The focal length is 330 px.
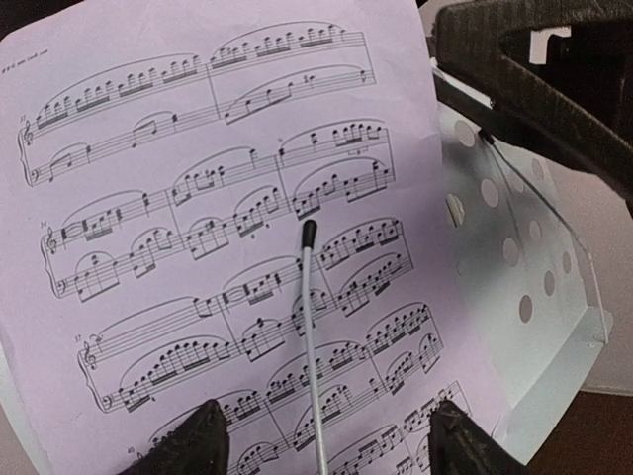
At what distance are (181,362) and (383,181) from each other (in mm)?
124

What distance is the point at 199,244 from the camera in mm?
123

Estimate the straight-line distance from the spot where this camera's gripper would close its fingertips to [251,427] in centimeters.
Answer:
4.4

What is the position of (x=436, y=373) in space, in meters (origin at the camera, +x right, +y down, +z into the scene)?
(0.058, 0.066, 0.160)

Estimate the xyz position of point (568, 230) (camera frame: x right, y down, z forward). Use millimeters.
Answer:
(230, -17, 257)

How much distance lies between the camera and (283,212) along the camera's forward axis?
0.462 feet

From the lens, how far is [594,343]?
0.672 feet

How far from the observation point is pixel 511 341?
0.632 ft

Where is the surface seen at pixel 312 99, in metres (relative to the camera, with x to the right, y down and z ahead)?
(-0.006, -0.071, 0.148)

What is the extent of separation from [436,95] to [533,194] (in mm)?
152

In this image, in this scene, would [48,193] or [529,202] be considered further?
[529,202]

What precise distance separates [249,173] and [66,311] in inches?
3.66

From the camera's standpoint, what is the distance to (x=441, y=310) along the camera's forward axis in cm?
16.9

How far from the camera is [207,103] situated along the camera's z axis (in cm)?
13.1

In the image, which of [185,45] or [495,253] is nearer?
[185,45]

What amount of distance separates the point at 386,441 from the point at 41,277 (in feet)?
0.547

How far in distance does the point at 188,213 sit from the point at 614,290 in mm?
752

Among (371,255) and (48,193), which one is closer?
(48,193)

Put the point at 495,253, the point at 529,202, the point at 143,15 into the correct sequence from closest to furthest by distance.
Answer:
the point at 143,15 → the point at 495,253 → the point at 529,202

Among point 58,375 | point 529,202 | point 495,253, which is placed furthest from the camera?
point 529,202

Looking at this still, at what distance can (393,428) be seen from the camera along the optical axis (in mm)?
145

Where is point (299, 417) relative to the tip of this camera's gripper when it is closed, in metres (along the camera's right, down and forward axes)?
(-0.012, 0.018, 0.034)

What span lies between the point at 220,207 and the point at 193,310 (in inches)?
1.66

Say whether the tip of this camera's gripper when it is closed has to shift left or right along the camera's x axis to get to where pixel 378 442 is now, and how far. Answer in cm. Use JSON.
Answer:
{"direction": "right", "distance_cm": 2.4}

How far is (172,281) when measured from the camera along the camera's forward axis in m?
0.116

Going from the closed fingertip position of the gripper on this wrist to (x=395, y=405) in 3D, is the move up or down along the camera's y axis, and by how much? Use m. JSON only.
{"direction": "down", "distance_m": 0.023}

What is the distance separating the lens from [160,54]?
0.119m
